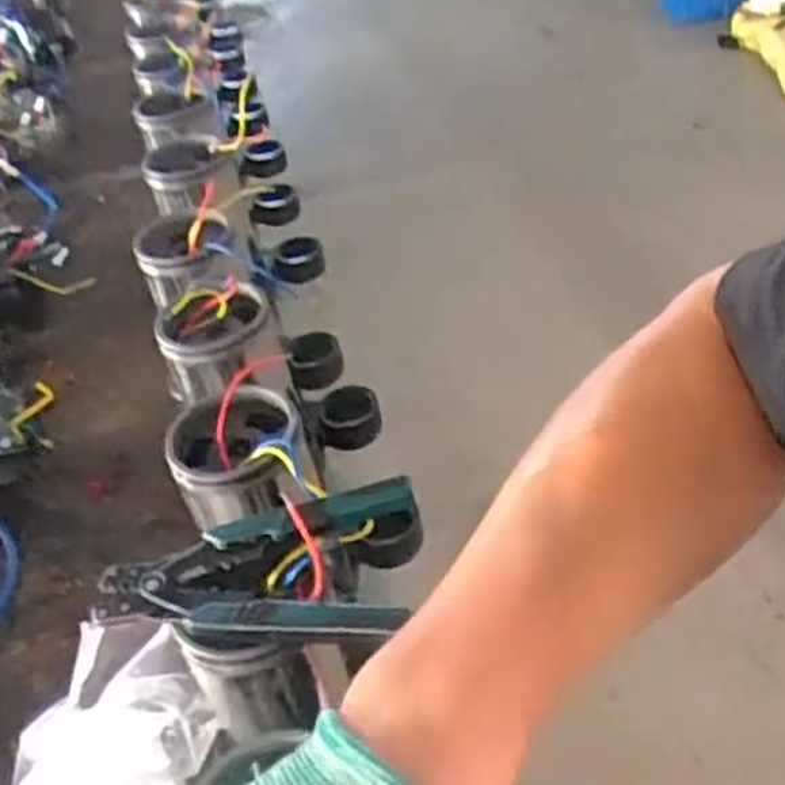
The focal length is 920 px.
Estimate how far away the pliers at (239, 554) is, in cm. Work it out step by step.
Edges: (96, 616), (421, 528)
Physical span across the view ≈ 19.2 cm
Span in the image = √((421 − 96)² + (616 − 528)²) = 337 px
Distance from the camera = focal length × physical span / span in the image = 920 × 19.2 / 337 = 52.4 cm
